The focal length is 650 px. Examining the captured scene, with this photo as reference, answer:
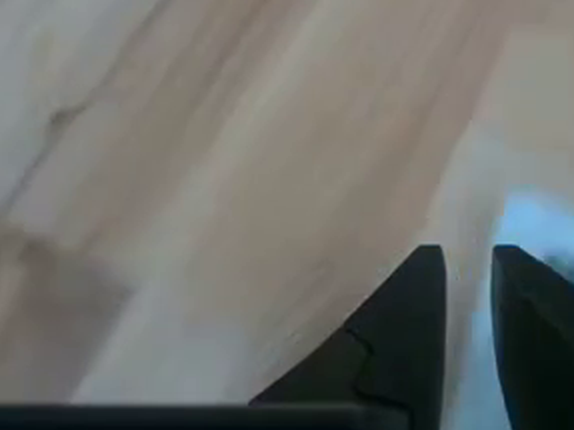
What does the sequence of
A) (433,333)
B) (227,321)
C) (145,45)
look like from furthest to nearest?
(145,45), (227,321), (433,333)

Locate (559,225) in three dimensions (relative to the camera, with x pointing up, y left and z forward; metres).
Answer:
(-0.002, -0.054, 0.122)

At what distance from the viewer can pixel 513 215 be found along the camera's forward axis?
125 mm

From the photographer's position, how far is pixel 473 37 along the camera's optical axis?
14.3cm

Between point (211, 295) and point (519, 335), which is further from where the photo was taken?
point (211, 295)

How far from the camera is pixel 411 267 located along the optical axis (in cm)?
9.4

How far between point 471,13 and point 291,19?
1.67 inches

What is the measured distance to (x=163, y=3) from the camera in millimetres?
156

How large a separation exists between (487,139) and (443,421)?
0.189ft

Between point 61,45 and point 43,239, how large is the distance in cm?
4.6

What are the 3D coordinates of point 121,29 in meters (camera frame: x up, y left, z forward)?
(0.043, 0.037, 0.155)

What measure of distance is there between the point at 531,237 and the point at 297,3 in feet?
0.253

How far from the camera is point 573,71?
13.6cm

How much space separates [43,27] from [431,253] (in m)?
0.108

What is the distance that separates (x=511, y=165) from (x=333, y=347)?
0.249 feet

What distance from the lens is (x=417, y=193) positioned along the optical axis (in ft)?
0.428

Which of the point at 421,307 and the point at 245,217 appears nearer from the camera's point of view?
the point at 421,307

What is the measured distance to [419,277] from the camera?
0.090 metres

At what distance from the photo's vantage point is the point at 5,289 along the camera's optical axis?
5.28 inches

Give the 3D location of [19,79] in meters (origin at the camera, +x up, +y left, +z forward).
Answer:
(0.030, 0.057, 0.152)

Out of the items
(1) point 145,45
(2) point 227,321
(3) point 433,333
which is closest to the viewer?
(3) point 433,333

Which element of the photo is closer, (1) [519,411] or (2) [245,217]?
(1) [519,411]

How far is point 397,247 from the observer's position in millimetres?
127
